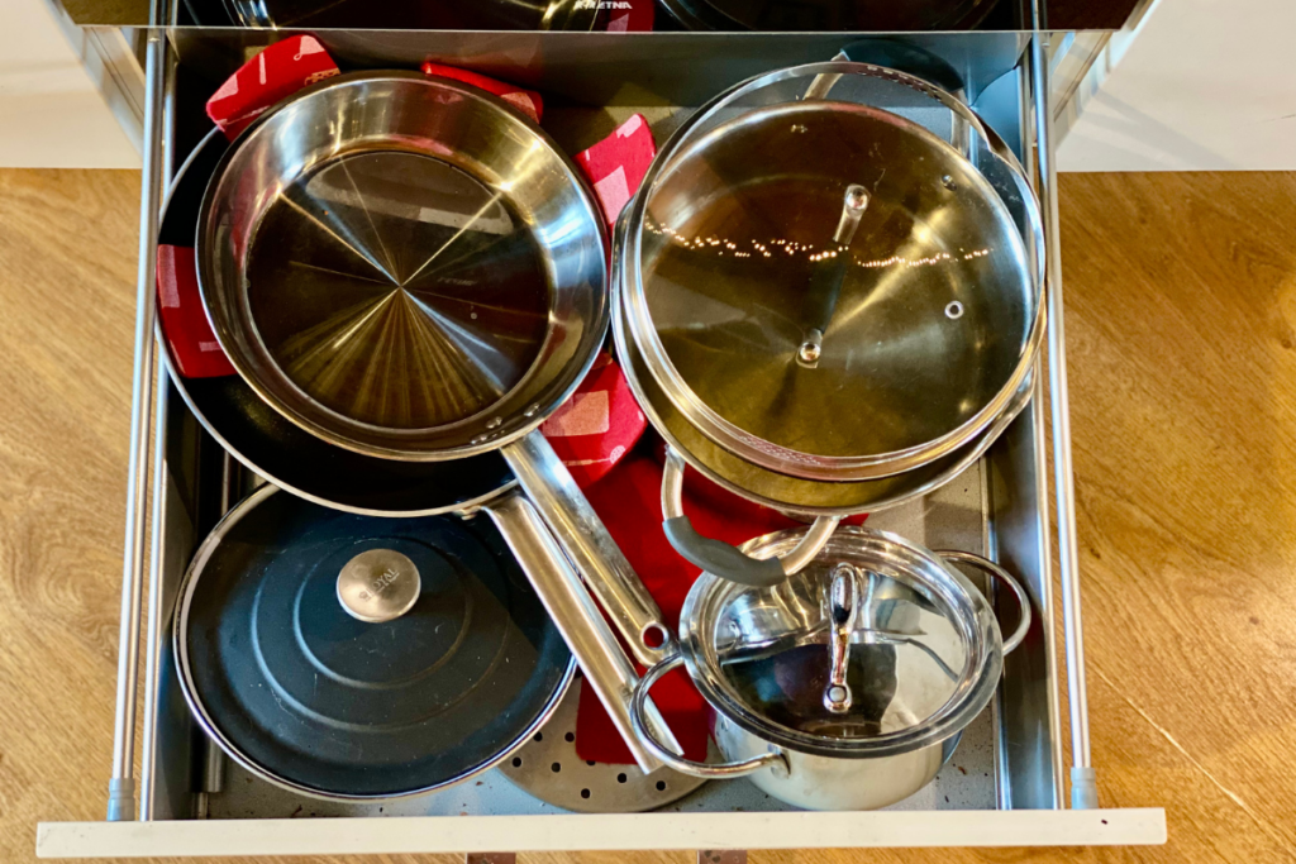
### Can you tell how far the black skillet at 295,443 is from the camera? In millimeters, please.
Maybe 976 mm.

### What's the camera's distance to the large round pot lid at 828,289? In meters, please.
About 0.862 m.

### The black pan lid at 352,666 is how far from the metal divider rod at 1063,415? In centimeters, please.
Estimated: 45.5 cm.

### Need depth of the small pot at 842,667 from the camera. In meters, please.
Its depth is about 0.871 m.

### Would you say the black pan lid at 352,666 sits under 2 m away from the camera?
yes

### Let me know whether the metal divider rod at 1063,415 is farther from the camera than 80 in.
no

